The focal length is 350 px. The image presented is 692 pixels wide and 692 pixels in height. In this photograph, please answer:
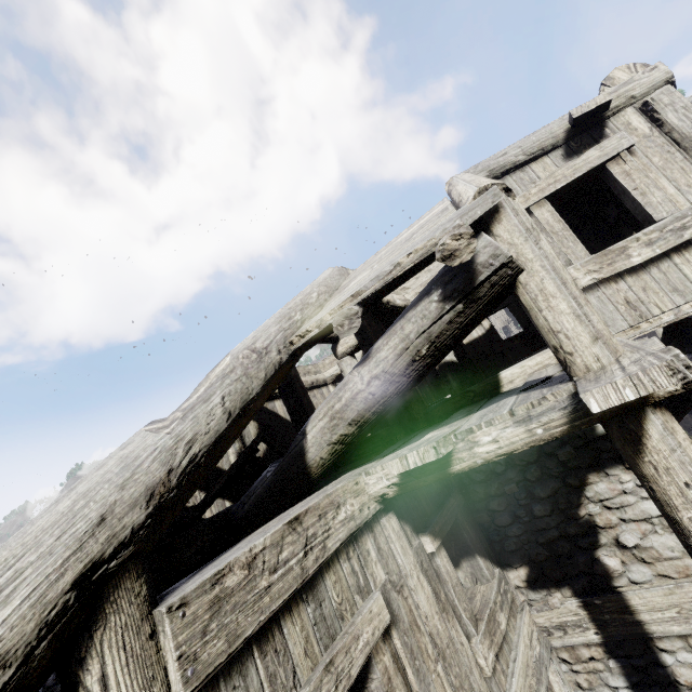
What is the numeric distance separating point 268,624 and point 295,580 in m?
0.28

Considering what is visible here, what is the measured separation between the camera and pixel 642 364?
6.68 ft

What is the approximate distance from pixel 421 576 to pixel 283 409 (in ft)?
23.1

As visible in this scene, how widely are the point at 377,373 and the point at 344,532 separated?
1407mm

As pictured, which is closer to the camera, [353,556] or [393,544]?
[353,556]

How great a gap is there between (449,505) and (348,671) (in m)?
2.48

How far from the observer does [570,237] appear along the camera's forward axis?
453 cm

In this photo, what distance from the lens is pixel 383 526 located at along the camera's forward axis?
3.45 metres

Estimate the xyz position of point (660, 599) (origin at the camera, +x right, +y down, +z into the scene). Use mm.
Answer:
(3622, 2924, 3990)

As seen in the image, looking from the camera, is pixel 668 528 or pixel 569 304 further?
pixel 668 528

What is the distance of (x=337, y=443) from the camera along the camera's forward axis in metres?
3.62

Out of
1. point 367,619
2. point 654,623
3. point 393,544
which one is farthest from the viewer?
point 654,623

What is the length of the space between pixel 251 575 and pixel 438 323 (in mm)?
2300

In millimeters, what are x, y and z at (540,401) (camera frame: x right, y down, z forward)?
(1503, 431, 2680)

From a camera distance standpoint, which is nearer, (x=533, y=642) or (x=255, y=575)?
(x=255, y=575)

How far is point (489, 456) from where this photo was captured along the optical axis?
2881mm

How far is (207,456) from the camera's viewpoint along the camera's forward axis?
2.32 meters

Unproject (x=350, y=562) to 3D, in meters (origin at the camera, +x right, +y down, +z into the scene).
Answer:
(0.04, 1.84, 2.94)

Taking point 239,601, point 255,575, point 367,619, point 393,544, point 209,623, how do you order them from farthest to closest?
point 393,544, point 367,619, point 255,575, point 239,601, point 209,623

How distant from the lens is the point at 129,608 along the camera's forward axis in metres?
1.68

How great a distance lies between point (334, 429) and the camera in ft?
11.7

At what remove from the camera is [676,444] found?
2336 mm

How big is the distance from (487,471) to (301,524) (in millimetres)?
3407
